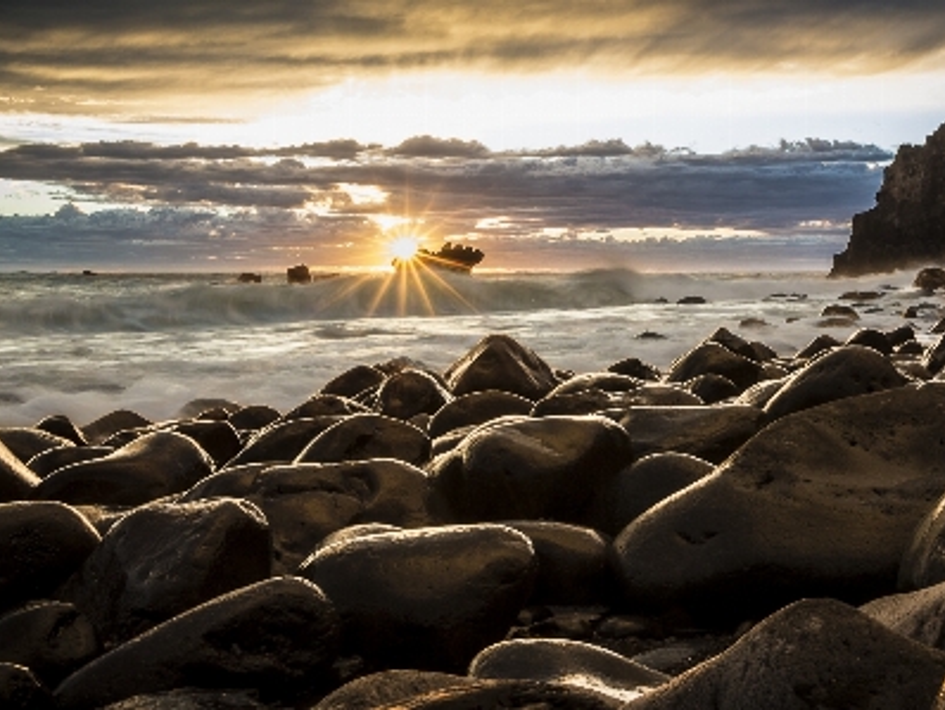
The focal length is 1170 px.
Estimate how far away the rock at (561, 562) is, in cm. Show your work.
Opposite edges: (501, 522), (600, 597)
Actual size: about 35.4 cm
Size in the image = sqrt((600 - 501)^2 + (597 - 522)^2) = 124 px
Depth = focal length * actual size / size in the image = 1170 * 35.4 / 124 = 334.0 cm
